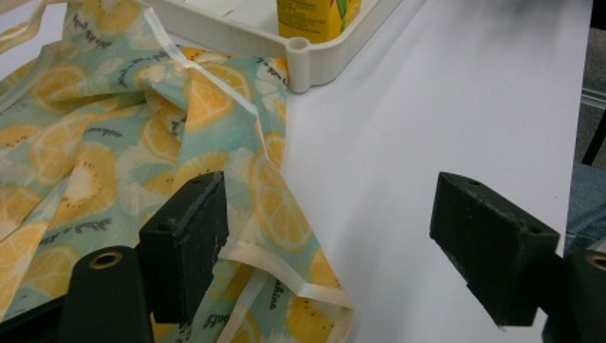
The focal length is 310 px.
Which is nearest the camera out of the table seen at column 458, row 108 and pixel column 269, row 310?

pixel column 269, row 310

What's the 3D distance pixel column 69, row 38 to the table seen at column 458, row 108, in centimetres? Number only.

27

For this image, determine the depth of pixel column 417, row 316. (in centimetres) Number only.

14

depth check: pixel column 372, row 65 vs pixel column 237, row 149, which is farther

pixel column 372, row 65

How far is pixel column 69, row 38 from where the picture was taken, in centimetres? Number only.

20

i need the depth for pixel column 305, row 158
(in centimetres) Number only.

20

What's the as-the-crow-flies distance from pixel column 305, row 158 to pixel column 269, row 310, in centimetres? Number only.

9

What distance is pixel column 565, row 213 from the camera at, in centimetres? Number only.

17

